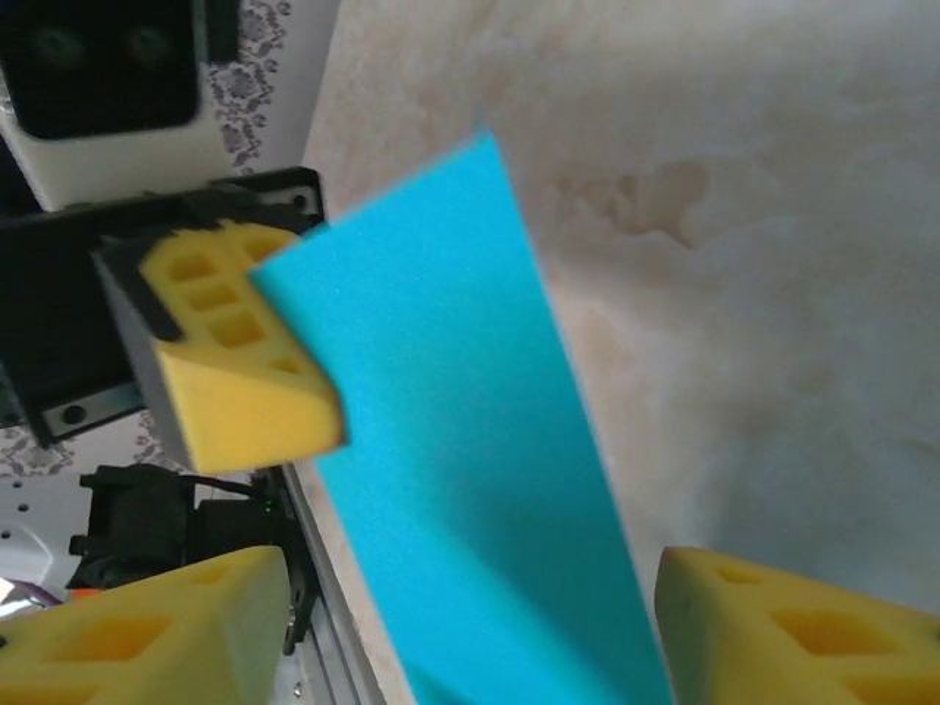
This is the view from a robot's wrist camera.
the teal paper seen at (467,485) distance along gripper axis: 0.01m
